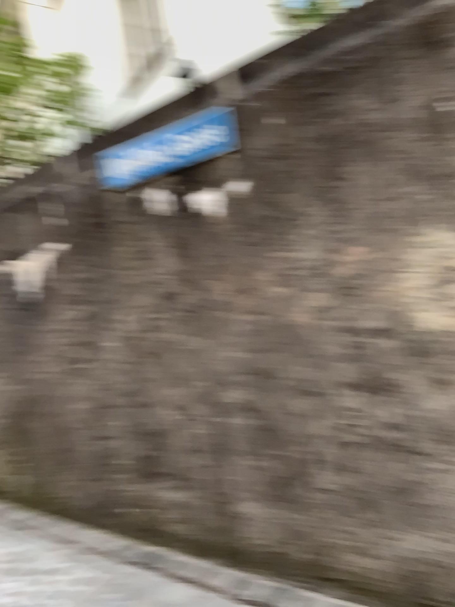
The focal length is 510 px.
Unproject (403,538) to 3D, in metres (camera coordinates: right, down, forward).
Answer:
(0.67, 0.91, 1.95)

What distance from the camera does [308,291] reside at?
2182mm

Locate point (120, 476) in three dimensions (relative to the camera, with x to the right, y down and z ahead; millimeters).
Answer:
(-600, 976, 2840)

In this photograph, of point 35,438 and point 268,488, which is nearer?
point 268,488

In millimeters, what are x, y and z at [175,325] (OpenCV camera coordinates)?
(-272, 118, 2605)

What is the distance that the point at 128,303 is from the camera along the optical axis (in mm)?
2803

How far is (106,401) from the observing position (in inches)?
114

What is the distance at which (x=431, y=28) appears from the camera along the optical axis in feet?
6.14

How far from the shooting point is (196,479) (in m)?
2.53

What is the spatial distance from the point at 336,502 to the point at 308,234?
1126mm

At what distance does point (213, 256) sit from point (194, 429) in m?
0.87

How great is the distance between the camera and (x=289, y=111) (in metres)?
2.21

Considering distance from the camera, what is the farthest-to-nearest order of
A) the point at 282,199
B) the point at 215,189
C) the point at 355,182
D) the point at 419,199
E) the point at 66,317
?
the point at 66,317
the point at 215,189
the point at 282,199
the point at 355,182
the point at 419,199

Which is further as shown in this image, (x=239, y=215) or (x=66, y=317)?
(x=66, y=317)

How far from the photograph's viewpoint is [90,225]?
297 cm

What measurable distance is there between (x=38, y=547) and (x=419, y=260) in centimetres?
256

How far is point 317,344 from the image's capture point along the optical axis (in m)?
2.16

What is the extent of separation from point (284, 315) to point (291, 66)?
1077 millimetres

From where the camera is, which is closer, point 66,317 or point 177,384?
point 177,384

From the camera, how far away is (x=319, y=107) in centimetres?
213

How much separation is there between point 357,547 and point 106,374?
159cm

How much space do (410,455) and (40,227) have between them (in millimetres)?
2520

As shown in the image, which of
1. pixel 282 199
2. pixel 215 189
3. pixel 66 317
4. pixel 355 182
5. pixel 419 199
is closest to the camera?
pixel 419 199
